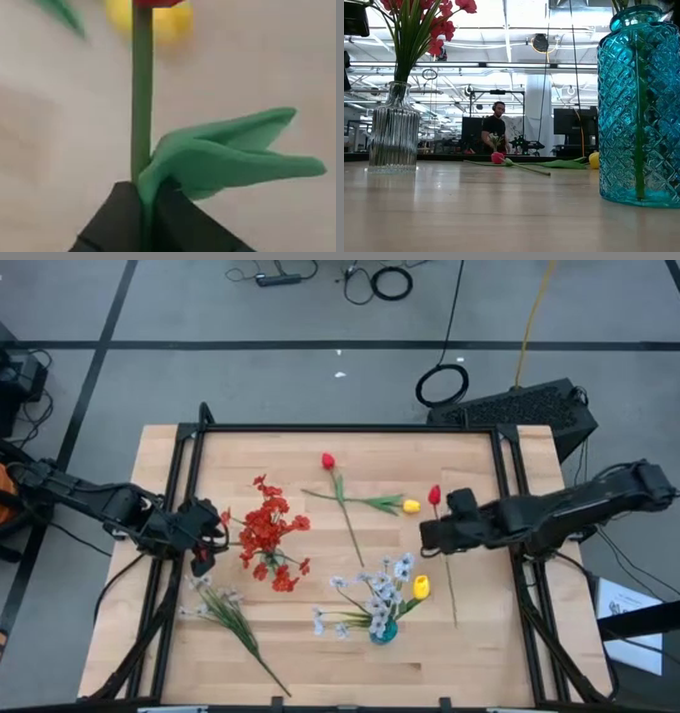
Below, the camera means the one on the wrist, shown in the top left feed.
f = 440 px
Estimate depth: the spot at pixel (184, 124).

22.9 cm

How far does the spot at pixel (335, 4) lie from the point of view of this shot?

23.1 cm

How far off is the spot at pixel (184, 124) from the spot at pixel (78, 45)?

7.4 cm

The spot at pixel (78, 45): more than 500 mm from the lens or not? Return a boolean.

false

